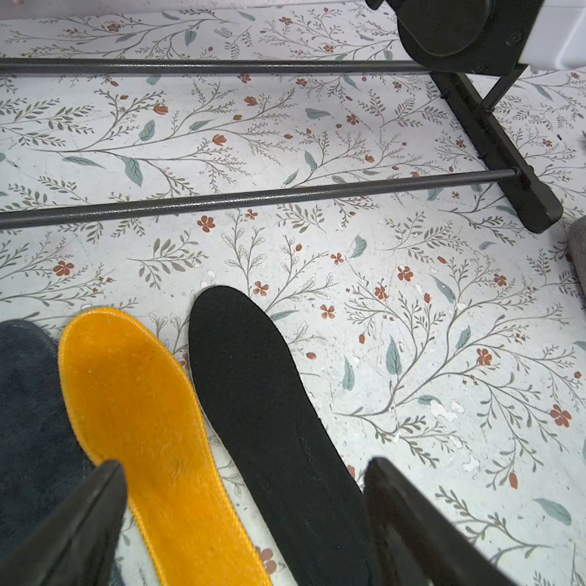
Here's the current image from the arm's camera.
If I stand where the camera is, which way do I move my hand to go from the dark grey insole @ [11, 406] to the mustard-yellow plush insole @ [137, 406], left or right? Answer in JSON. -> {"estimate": "right"}
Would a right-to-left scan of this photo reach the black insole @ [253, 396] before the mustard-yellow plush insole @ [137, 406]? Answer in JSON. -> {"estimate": "yes"}
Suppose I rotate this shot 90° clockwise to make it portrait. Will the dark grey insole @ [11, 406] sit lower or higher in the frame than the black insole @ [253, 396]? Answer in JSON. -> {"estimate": "higher"}
